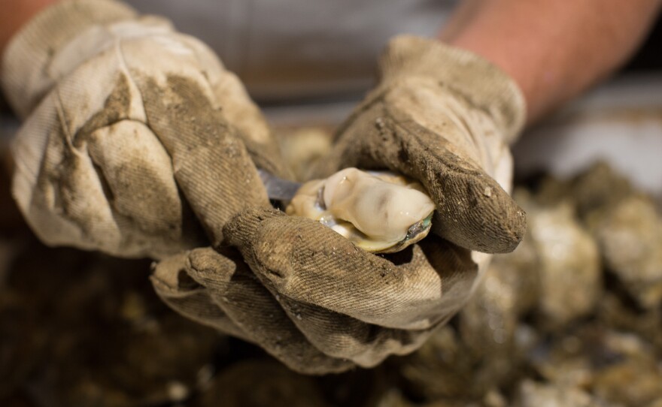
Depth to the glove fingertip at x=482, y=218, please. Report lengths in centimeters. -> 37.4
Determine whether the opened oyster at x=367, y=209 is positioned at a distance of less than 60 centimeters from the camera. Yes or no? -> yes
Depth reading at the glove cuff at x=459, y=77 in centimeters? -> 51.9
